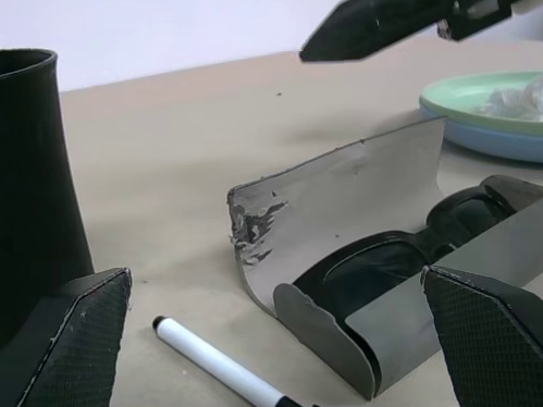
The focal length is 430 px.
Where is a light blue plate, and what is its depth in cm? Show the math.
Position in the image: (538, 149)
Opposite edges: (514, 159), (518, 133)
Apparent span = sqrt((518 - 514)**2 + (159 - 133)**2) = 26 px
True span ~ 1.8 cm
Distance = focal length * true span / apparent span = 430 * 1.8 / 26 = 29.8 cm
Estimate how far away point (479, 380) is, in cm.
7.8
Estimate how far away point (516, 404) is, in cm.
6.8
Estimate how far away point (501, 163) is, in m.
0.31
